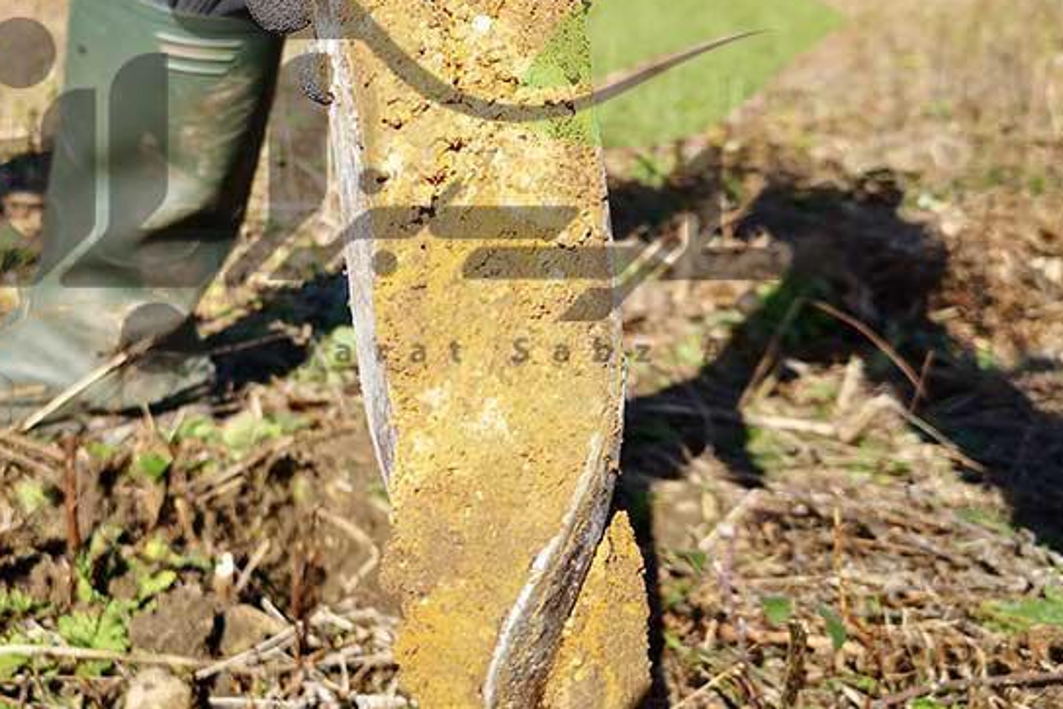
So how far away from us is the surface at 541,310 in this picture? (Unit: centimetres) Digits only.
50.5
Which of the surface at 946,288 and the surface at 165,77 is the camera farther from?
surface at 946,288
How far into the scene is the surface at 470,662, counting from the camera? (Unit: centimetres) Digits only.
49.6
